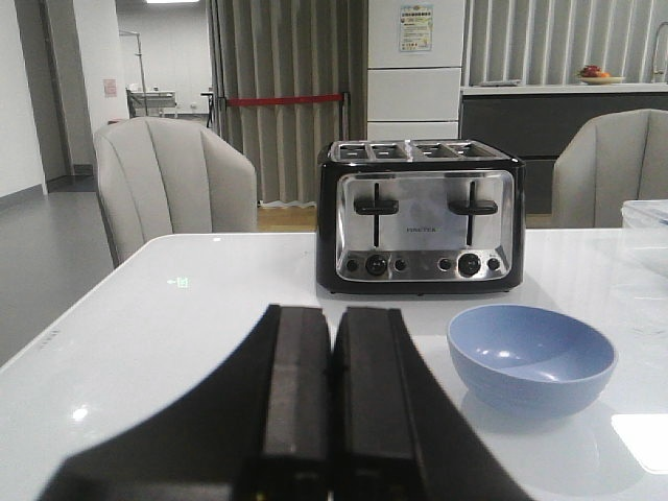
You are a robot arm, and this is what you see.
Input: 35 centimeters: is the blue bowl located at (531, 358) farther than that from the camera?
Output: yes
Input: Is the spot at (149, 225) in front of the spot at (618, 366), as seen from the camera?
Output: no
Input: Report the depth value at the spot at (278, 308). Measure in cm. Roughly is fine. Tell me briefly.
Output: From the lens, the spot at (278, 308) is about 11 centimeters away.
